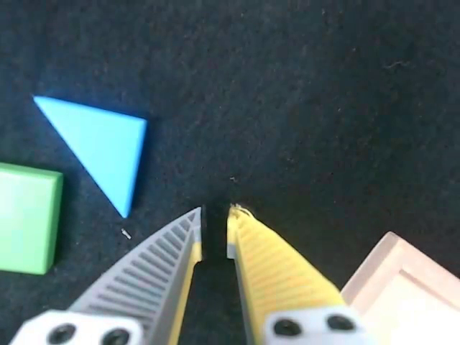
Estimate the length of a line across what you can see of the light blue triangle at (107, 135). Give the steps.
Real span ≈ 2.3 cm
Endpoints: (78, 158), (133, 116)
Apparent span = sqrt((133 - 78)^2 + (158 - 116)^2) = 69 px
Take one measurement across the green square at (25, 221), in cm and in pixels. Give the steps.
Real span ≈ 3.6 cm
Endpoints: (20, 272), (32, 167)
Apparent span = sqrt((32 - 20)^2 + (272 - 167)^2) = 106 px
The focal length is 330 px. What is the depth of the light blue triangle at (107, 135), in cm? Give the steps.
Depth = focal length * real span / apparent span = 330 * 2.3 / 69 = 11.0 cm
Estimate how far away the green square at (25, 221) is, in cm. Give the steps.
Depth = focal length * real span / apparent span = 330 * 3.6 / 106 = 11.2 cm
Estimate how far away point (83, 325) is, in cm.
7.0
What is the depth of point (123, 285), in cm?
8.6
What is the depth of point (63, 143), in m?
0.11
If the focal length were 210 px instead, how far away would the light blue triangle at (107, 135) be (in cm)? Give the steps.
Depth = focal length * real span / apparent span = 210 * 2.3 / 69 = 7.0 cm
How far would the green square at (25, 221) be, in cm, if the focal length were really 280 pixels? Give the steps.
Depth = focal length * real span / apparent span = 280 * 3.6 / 106 = 9.5 cm
